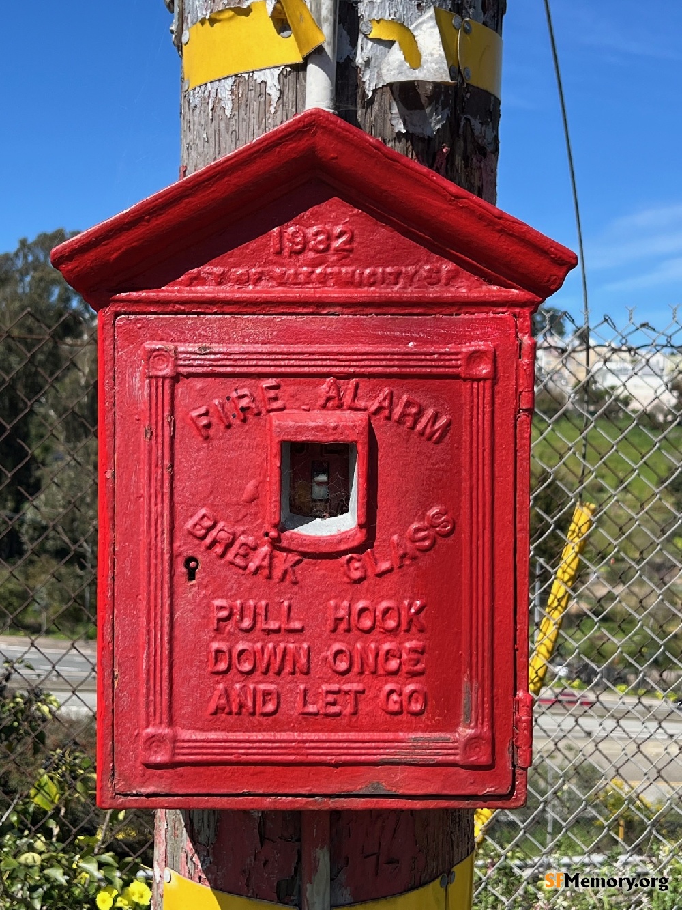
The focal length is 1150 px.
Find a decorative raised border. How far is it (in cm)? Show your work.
Position in the image: (473, 543)
Endpoints: (309, 349), (327, 761)
Apparent size = √((327 - 309)² + (761 - 349)²) = 412 px
Actual size ≈ 26.4 cm
Depth = focal length × actual size / apparent size = 1150 × 26.4 / 412 = 73.7 cm
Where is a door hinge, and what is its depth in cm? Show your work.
Position in the image: (523, 730)
Endpoints: (523, 691), (523, 767)
Apparent size = 767 - 691 = 76 px
Actual size ≈ 4.9 cm
Depth = focal length × actual size / apparent size = 1150 × 4.9 / 76 = 74.1 cm
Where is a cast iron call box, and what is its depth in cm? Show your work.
Position in the image: (315, 482)
Endpoints: (315, 111), (315, 805)
Apparent size = 805 - 111 = 694 px
Actual size ≈ 44.5 cm
Depth = focal length × actual size / apparent size = 1150 × 44.5 / 694 = 73.7 cm
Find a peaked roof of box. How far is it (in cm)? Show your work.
Position in the image: (288, 175)
Endpoints: (56, 248), (565, 248)
Apparent size = 565 - 56 = 509 px
Actual size ≈ 32.0 cm
Depth = focal length × actual size / apparent size = 1150 × 32.0 / 509 = 72.3 cm
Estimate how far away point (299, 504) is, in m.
0.771
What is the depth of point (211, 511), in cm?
73.3
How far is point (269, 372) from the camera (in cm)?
72.9
